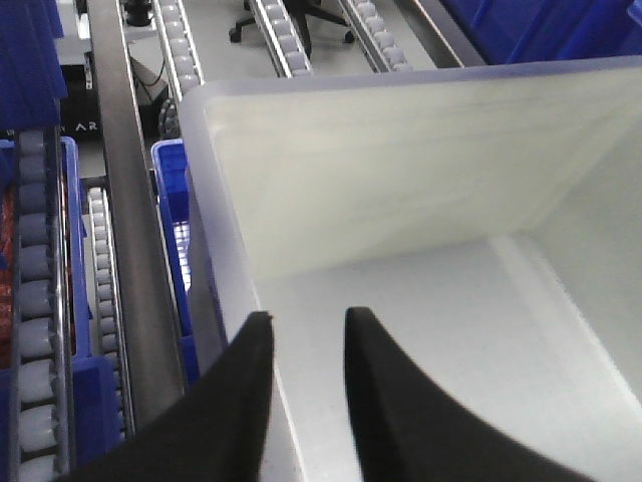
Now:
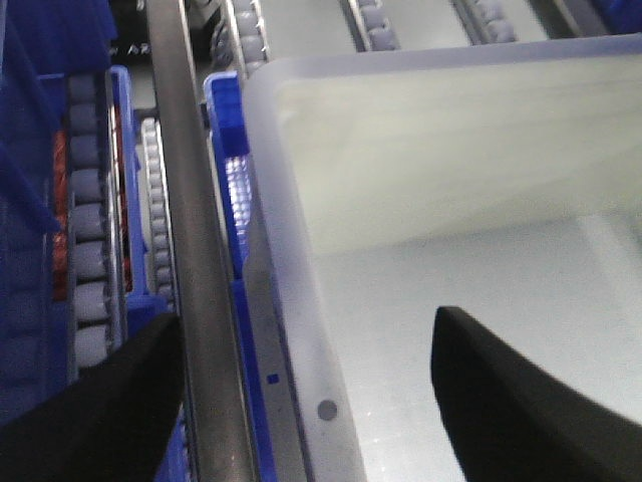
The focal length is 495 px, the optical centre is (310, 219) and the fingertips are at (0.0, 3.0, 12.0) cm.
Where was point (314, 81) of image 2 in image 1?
[240, 98]
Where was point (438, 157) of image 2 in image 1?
[355, 173]
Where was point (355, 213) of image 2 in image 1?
[288, 231]
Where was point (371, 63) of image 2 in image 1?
[290, 85]
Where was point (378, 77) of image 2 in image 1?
[296, 96]
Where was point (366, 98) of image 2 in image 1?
[287, 115]
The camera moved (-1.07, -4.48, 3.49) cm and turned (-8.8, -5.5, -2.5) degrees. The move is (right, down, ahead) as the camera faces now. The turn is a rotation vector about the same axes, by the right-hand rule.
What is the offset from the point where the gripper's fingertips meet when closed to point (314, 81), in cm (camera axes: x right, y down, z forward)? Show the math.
Match in image 1: (240, 98)
Lens distortion: small
With the camera's turn undone = (240, 98) rotated by (8.8, 5.5, 2.5) degrees = (293, 13)
Disparity in y = 13 - 81 = -68 px
Pixels from centre = 13 - 219 = -206 px
Depth = (focal length × move down - pixels from centre × move ahead) / disparity = (495 × (-4.48) - (-206) × 3.49) / (-68) = (-2217.6 - (-718.94)) / (-68) = -1498.66 / (-68) = 22.0 cm
Right of the camera = (x - centre x) × depth / focal length = (314 - 310) × 22.0 / 495 = 0.2 cm
Down from the camera = (y - centre y) × depth / focal length = (81 - 219) × 22.0 / 495 = -6.1 cm
From the fingertips = (right, down, depth) - fingertips = (0.2, -6.1, 22.0) - (0.0, 3.0, 12.0) = (0.2, -9.1, 10.0) cm
Between the fingers? no
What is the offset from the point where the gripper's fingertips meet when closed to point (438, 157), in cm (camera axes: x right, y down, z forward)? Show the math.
Match in image 1: (355, 173)
Lens distortion: small
With the camera's turn undone = (355, 173) rotated by (8.8, 5.5, 2.5) degrees = (409, 97)
Disparity in y = 97 - 157 = -60 px
Pixels from centre = 97 - 219 = -122 px
Depth = (focal length × move down - pixels from centre × move ahead) / disparity = (495 × (-4.48) - (-122) × 3.49) / (-60) = (-2217.6 - (-425.78)) / (-60) = -1791.82 / (-60) = 29.9 cm
Right of the camera = (x - centre x) × depth / focal length = (438 - 310) × 29.9 / 495 = 7.7 cm
Down from the camera = (y - centre y) × depth / focal length = (157 - 219) × 29.9 / 495 = -3.7 cm
From the fingertips = (right, down, depth) - fingertips = (7.7, -3.7, 29.9) - (0.0, 3.0, 12.0) = (7.7, -6.7, 17.9) cm
Between the fingers? no
